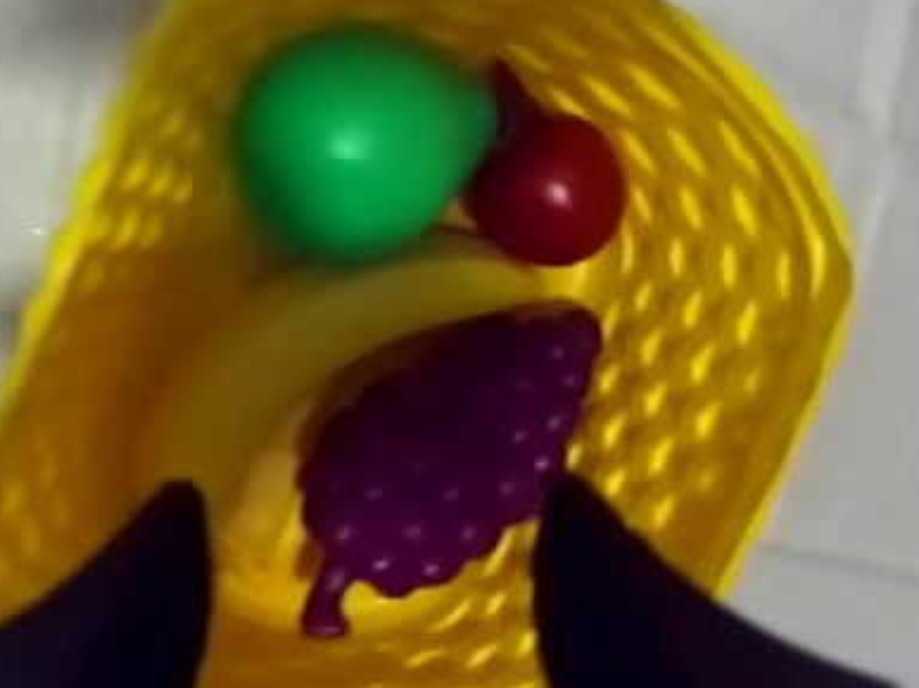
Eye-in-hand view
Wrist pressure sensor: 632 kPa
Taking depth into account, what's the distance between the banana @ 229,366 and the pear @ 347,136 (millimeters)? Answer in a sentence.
The banana @ 229,366 and the pear @ 347,136 sit about 76 millimetres from each other.

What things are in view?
Yellow basket, green fruit, red fruit, banana, purple grapes, gripper fingers

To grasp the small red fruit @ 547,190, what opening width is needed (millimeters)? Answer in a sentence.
The breadth of the small red fruit @ 547,190 is about 44 millimetres.

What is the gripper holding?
Nothing clearly; its fingers are open

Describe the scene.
A yellow woven-textured basket sits on a pale surface with several toy-like fruits inside. There is a rounded green item, a shiny red one, a curved yellow one and a bumpy purple bunch. Two dark gripper fingers reach in from the bottom of the view.

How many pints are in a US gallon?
There are 8 US pints in a US gallon.

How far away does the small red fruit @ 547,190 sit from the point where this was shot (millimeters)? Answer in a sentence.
Measured from the camera, the small red fruit @ 547,190 is 254 millimetres away.

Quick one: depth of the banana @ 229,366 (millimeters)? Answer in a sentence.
The banana @ 229,366 lies at roughly 255 millimetres from the camera.

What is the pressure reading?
The wrist pressure sensor reads 632 kPa.

